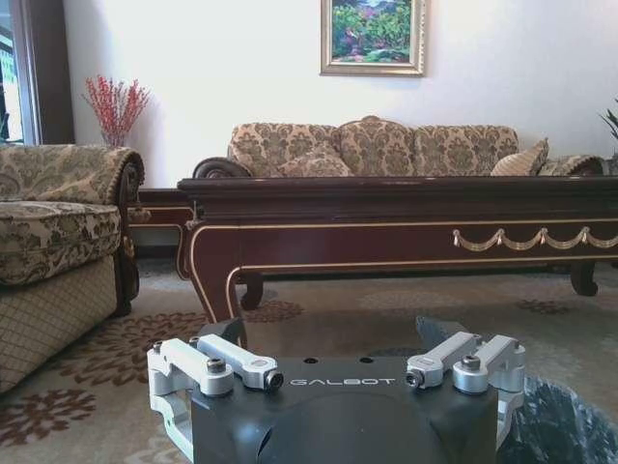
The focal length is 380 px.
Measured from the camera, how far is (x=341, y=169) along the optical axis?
8.025 feet

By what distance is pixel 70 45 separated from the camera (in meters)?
2.672

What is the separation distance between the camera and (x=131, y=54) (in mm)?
2715

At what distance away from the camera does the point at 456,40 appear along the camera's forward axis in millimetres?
2890

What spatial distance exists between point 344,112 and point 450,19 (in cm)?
107.1

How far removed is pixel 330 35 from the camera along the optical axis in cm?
280.3

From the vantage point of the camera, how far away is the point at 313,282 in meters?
2.035

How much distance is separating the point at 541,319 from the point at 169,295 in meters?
1.578

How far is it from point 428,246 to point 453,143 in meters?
2.013

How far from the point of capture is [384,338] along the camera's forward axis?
1250mm

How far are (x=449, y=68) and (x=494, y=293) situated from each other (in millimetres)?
1945

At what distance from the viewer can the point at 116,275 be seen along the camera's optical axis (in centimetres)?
141.3

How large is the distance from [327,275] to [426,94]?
1743 millimetres

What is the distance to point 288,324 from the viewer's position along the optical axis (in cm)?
139.8

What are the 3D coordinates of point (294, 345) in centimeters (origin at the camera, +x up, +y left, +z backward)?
(-34.1, 5.3, -120.3)

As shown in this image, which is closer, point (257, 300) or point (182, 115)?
point (257, 300)

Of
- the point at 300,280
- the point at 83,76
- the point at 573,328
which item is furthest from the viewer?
the point at 83,76

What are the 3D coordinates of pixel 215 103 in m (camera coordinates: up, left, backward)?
(0.988, 0.702, -2.807)

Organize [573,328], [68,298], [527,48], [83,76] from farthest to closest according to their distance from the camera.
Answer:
[527,48]
[83,76]
[573,328]
[68,298]

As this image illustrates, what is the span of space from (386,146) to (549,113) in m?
1.466

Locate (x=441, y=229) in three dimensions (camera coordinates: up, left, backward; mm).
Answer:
(19, -306, -890)

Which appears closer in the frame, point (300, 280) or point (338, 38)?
point (300, 280)

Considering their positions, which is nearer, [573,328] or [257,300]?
[573,328]
